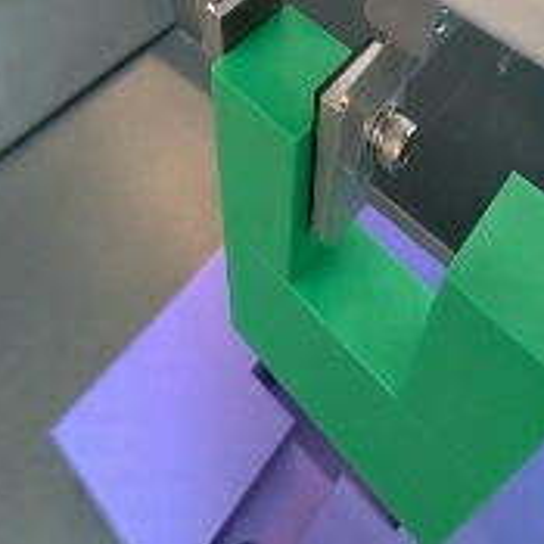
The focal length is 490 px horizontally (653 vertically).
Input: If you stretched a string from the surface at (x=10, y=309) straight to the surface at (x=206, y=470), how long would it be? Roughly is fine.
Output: Somewhere around 20 centimeters.
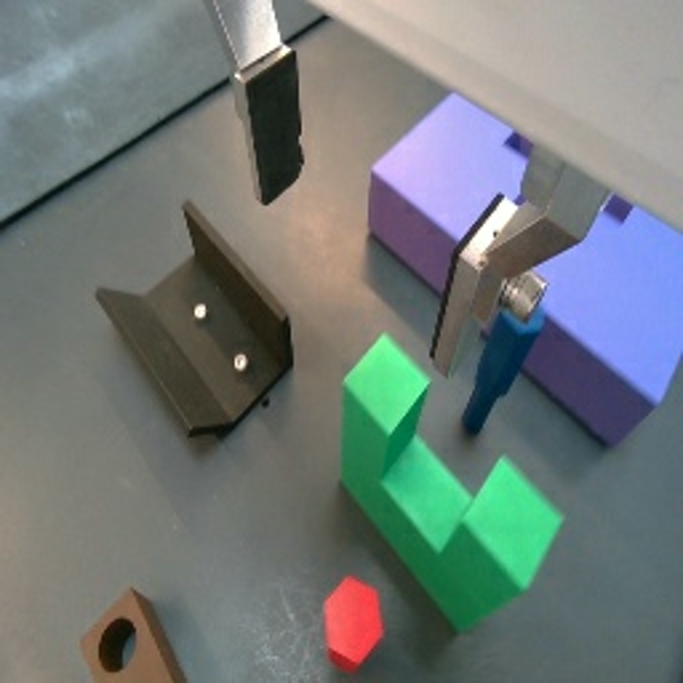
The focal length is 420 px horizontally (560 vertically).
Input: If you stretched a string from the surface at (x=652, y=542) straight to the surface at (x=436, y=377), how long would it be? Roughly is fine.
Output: Somewhere around 16 centimeters.
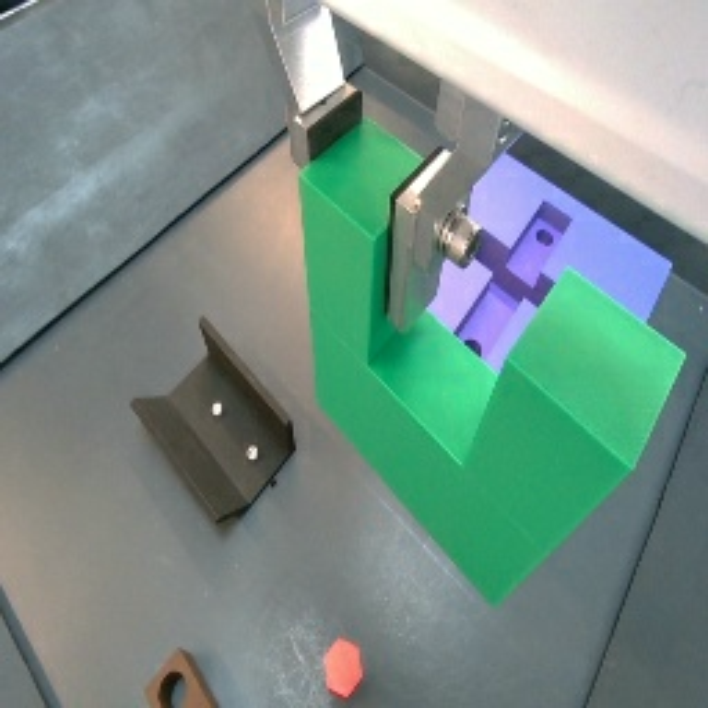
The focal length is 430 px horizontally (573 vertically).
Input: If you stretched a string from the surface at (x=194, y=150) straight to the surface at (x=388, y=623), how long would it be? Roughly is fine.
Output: Somewhere around 45 centimeters.
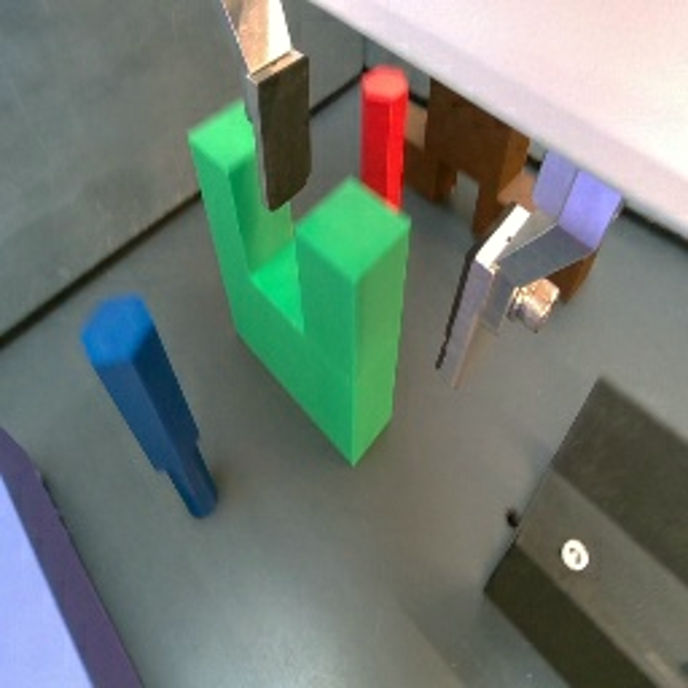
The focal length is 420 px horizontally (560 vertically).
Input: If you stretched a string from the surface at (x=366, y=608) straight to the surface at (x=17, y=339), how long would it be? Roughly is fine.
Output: Somewhere around 24 centimeters.
